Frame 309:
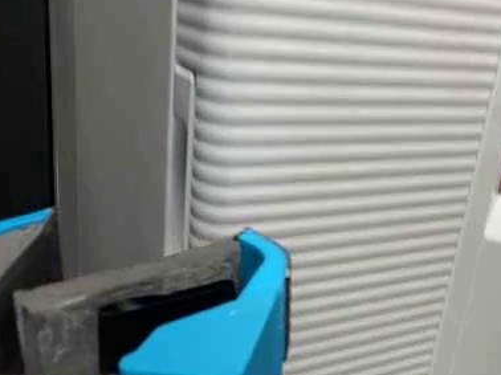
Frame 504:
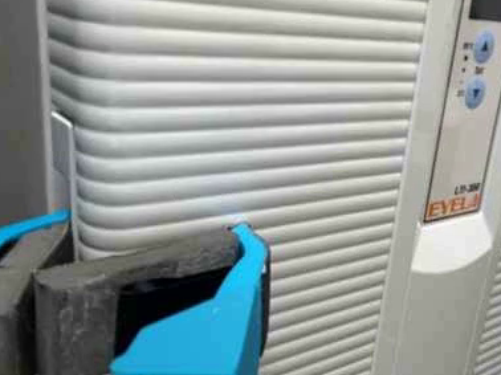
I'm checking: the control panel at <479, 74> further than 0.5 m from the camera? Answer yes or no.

no

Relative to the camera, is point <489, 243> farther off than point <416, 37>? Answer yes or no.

yes

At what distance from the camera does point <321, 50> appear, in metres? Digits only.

0.205

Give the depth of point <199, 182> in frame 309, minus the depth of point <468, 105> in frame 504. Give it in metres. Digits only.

-0.041

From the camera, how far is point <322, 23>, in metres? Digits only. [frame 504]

0.201

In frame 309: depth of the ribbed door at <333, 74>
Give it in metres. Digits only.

0.215

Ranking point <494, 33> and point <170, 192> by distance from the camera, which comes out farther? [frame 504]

point <494, 33>

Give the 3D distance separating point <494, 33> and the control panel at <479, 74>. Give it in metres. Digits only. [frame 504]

0.019

